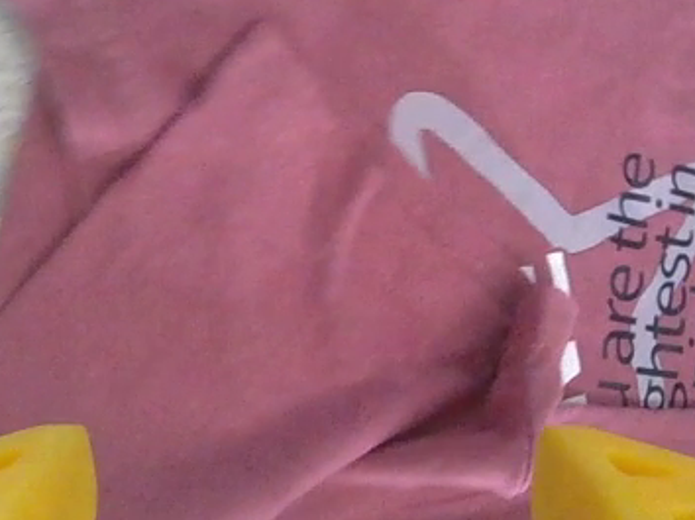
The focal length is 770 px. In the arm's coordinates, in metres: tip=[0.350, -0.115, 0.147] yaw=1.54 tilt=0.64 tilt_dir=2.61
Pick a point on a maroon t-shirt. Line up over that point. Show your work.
Maroon t-shirt: at (313, 2)
Going straight down, the gripper lands at: (157, 352)
Gap right in the picture: about 0.046 m
Gap up in the picture: about 0.104 m
Picture right, in the arm's axes = (cos(yaw), sin(yaw)) = (cos(1.54), sin(1.54)) = (0.031, 1.000)
Picture up, in the arm's axes = (-sin(yaw), cos(yaw)) = (-1.000, 0.031)
Move = gap right * picture right + gap up * picture up = 0.046 * (0.031, 1.000) + 0.104 * (-1.000, 0.031) = (-0.103, 0.049) m
Target = tip + move = (0.350, -0.115) + (-0.103, 0.049) = (0.247, -0.066) m
Length of the move = sqrt((-0.103)^2 + 0.049^2) = 0.114 m
Lined up already (within 0.02 m)? 0.114 >= 0.02, so no
